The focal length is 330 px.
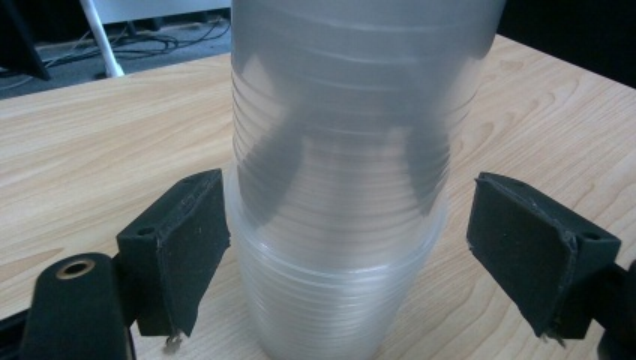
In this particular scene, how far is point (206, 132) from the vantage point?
27.0 cm

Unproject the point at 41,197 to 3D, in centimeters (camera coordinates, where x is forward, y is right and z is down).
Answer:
(20.9, -17.9, 1.1)

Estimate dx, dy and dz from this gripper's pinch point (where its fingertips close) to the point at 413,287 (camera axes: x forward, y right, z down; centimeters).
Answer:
(6.8, 4.3, 5.3)

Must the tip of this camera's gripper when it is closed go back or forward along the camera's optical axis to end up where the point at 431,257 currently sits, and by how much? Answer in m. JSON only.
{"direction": "forward", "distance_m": 0.084}

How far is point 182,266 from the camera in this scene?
72 mm

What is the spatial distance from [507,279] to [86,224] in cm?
22.1

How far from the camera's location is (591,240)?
0.210ft

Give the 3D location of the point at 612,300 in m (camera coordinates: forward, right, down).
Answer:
(0.063, 0.058, 0.024)

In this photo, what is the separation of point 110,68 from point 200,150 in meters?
1.445

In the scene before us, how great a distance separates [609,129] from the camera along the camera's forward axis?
0.313 meters

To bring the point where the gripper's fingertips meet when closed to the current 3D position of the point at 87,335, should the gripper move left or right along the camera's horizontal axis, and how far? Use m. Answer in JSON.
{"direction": "left", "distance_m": 0.045}

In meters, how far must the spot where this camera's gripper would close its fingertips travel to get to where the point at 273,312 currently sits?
0.045

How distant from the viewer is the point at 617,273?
65mm

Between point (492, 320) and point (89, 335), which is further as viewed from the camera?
point (492, 320)

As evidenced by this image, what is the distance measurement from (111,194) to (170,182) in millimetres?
37

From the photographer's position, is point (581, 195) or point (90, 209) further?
point (581, 195)

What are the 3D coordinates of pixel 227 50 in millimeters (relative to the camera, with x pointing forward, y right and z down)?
(1731, -477, -693)

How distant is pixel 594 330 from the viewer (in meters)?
0.171

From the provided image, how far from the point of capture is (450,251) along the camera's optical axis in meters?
0.200

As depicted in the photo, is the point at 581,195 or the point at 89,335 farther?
the point at 581,195

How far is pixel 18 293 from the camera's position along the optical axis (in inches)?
6.48

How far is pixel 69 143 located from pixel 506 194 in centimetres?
29.3

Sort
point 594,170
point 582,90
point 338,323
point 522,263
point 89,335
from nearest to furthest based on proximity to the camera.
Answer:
point 89,335 → point 522,263 → point 338,323 → point 594,170 → point 582,90

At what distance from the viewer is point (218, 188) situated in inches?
3.67

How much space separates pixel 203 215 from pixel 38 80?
1865mm

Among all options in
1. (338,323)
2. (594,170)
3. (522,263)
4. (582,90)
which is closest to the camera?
(522,263)

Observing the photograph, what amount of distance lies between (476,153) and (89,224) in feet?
0.940
